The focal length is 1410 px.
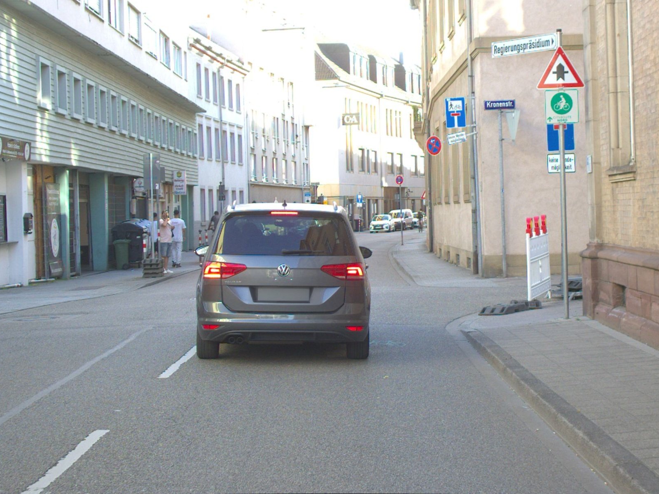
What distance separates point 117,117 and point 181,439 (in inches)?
1327

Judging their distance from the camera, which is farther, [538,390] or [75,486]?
[538,390]

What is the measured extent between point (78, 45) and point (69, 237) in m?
5.03

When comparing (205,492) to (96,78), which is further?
(96,78)

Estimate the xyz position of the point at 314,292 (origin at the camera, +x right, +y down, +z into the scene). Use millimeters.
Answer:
(-150, 434, 13670)

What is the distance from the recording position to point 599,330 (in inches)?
639

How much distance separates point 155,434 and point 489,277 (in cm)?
2069

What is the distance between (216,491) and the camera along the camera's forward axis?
318 inches

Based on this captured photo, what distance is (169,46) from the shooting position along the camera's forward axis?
55521mm

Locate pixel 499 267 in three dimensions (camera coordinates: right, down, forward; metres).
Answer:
(3.56, 0.43, 29.56)

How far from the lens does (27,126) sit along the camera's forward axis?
31.5 metres

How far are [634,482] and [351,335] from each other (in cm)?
611

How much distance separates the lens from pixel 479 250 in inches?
1316

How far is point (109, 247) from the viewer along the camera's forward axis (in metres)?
43.9

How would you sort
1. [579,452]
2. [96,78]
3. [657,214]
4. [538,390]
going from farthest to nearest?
[96,78]
[657,214]
[538,390]
[579,452]

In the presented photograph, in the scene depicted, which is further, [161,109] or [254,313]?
[161,109]

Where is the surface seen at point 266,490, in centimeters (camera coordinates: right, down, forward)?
(-36, 138, 805)

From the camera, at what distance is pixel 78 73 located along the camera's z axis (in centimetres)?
3687

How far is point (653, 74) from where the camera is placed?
47.6 feet

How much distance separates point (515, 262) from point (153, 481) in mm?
21829

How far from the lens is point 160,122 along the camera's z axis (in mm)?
51323

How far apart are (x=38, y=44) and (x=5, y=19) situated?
2741 millimetres

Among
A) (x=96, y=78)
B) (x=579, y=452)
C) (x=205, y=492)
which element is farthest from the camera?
(x=96, y=78)
